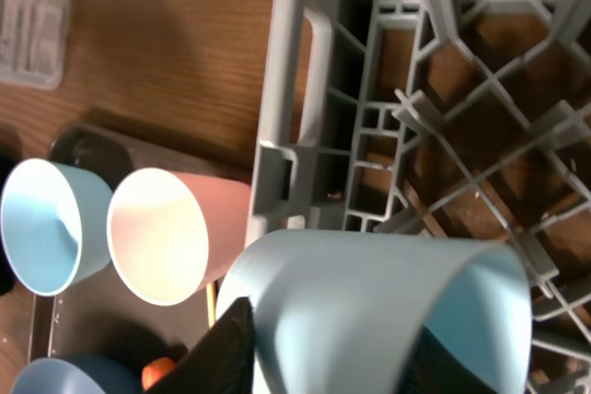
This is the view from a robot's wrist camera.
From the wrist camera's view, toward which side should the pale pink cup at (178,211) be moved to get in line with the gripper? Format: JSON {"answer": "right"}
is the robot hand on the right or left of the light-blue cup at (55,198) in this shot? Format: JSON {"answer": "right"}
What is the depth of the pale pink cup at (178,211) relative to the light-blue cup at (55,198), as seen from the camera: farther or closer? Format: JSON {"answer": "closer"}
